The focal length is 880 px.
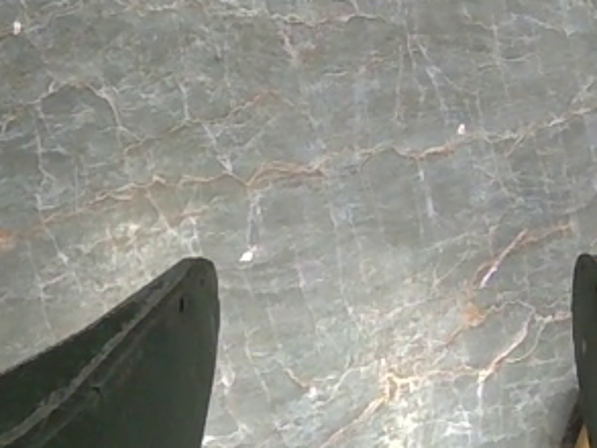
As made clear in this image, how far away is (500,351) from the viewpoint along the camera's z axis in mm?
376

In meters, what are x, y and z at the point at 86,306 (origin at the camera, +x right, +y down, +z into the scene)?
(-0.066, 0.026, 0.292)

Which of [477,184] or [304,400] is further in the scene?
[477,184]

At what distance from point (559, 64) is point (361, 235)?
126 millimetres

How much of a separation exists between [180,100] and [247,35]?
0.034 m

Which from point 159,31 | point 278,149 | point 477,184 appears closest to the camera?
point 159,31

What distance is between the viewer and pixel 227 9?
12.02 inches

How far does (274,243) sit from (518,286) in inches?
4.75

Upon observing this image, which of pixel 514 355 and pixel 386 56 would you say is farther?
pixel 514 355

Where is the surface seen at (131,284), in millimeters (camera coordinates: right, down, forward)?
(-53, 19, 298)

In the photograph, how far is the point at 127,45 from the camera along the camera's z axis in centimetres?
29.0

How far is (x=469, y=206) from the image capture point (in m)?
0.363

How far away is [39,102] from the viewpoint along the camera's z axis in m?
0.279

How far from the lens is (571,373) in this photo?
39.8cm

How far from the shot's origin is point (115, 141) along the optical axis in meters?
0.291

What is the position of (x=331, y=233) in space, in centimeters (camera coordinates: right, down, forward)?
(1.3, 0.3, 33.2)

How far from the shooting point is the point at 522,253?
378 millimetres

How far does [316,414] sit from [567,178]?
0.156 meters

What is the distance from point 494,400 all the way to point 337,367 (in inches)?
3.21

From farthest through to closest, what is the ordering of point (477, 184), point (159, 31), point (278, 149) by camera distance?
point (477, 184) > point (278, 149) > point (159, 31)

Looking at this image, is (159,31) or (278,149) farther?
(278,149)

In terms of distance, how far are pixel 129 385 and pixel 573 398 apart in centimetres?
33.8

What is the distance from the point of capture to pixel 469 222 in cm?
36.4
